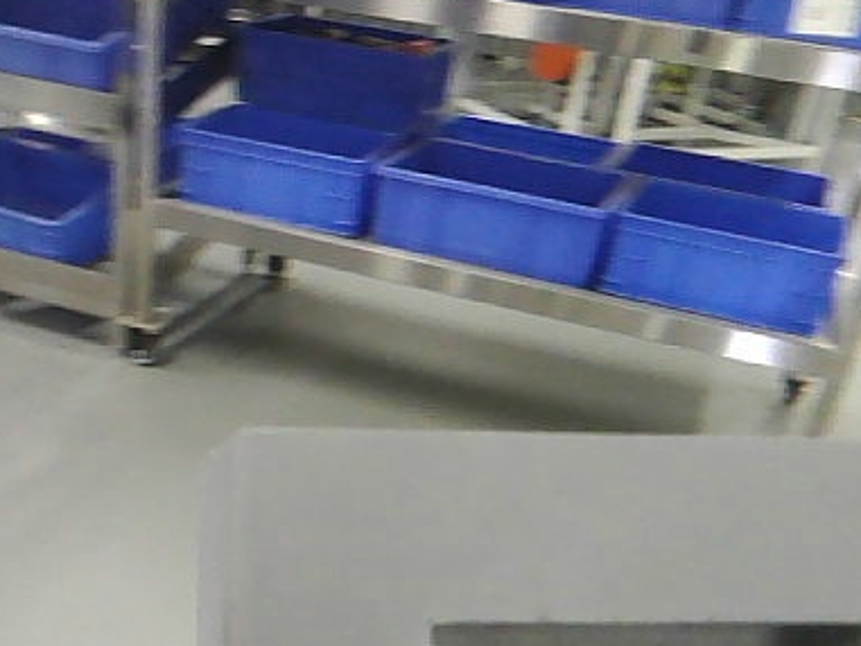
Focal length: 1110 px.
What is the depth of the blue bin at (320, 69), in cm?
260.1
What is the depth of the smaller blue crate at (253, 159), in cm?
246.2
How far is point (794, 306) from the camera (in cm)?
213.0
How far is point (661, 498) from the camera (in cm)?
11.6
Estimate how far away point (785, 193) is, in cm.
244.2
